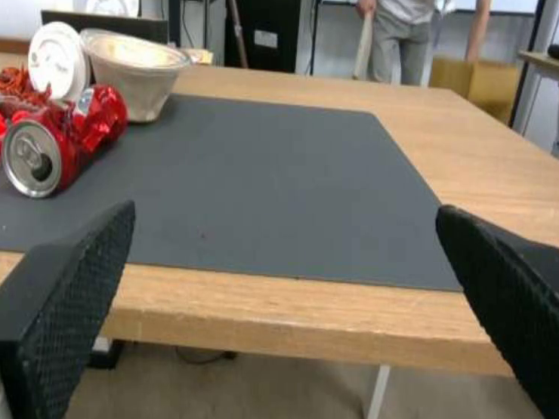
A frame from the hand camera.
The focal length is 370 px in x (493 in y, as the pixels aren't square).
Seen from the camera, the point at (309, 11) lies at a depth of 106.6 in.
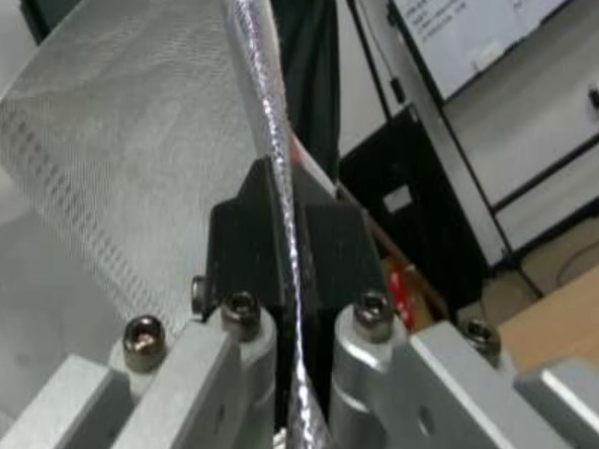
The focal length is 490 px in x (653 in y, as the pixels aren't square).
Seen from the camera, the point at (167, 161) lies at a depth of 7.3 in.
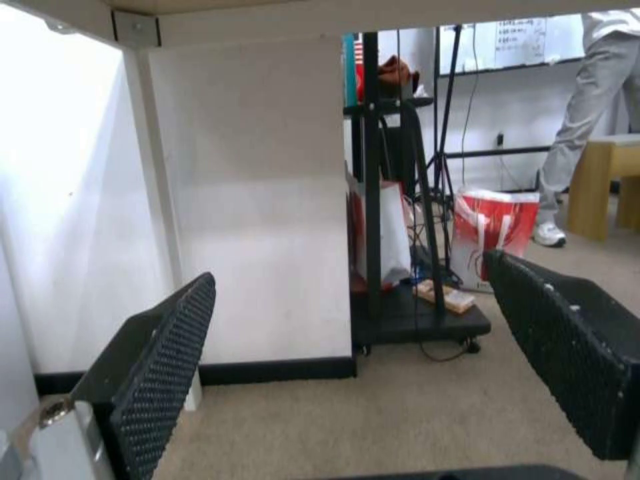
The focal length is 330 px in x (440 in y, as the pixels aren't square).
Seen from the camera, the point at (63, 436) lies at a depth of 2.4 in.
